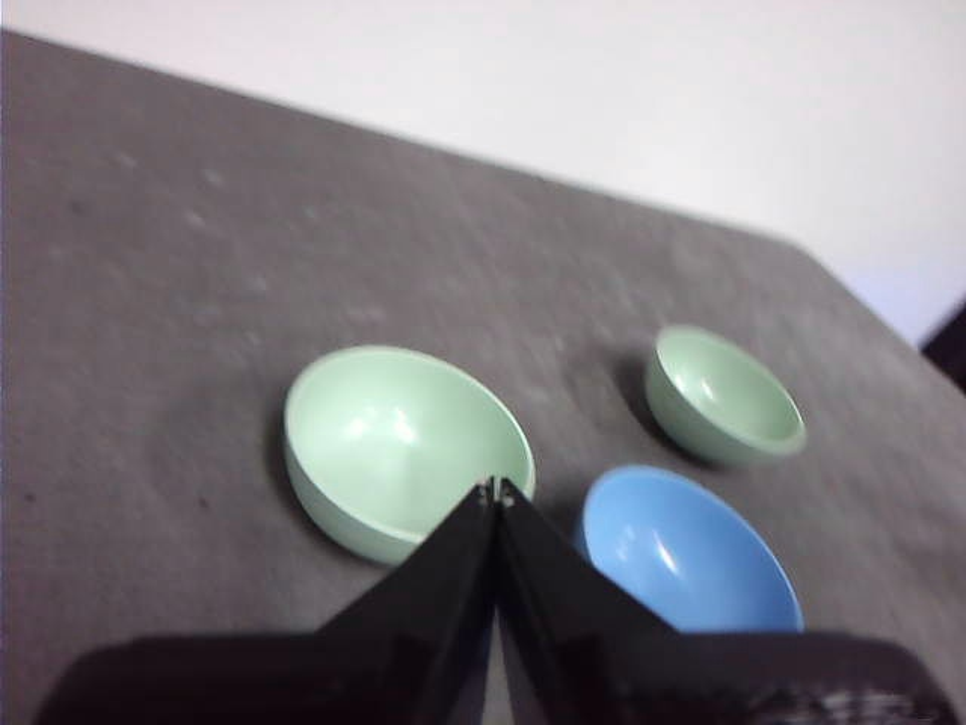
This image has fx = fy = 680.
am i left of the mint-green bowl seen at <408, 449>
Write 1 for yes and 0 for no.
0
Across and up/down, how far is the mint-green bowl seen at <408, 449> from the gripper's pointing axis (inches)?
2.1 in to the left, 4.9 in down.
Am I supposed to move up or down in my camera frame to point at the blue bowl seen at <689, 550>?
Down.
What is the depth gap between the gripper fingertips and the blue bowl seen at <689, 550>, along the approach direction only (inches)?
10.2 in.
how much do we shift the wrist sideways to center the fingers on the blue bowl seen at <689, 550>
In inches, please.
4.8 in to the right.
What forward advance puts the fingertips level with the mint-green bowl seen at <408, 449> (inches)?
10.6 in.
